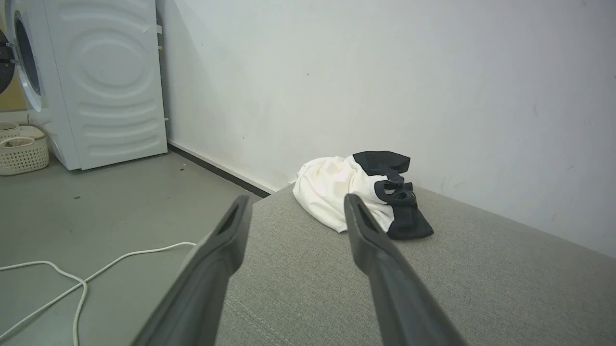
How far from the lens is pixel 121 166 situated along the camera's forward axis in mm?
1282

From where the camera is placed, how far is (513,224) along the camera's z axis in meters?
0.431

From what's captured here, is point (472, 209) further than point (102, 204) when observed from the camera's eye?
No

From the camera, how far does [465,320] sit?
247 millimetres

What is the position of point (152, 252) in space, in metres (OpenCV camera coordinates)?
(-0.504, 0.283, 0.775)

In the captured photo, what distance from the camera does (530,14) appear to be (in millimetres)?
477

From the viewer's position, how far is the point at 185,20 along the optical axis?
43.36 inches

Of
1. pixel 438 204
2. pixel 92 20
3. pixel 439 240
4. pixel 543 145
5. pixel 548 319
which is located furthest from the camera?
pixel 92 20

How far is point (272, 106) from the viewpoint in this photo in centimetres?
95.9

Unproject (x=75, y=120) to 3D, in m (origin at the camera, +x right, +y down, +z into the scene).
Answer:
(-1.019, -0.206, 1.018)

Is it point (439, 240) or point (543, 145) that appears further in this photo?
point (543, 145)

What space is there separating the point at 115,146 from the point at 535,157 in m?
1.641

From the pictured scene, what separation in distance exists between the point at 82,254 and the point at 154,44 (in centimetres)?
100.9

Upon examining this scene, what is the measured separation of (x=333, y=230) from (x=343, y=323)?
0.440ft

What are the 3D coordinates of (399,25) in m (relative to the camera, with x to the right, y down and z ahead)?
(0.255, -0.382, 0.631)

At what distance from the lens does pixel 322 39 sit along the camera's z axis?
2.504 ft

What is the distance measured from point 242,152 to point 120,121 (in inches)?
25.29

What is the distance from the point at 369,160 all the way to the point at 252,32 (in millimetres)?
724

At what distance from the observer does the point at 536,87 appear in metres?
0.507

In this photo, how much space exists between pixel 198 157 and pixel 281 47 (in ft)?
2.735

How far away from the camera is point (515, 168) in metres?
0.572

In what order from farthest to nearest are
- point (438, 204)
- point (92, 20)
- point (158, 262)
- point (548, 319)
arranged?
point (92, 20), point (158, 262), point (438, 204), point (548, 319)

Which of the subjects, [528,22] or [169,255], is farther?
[169,255]
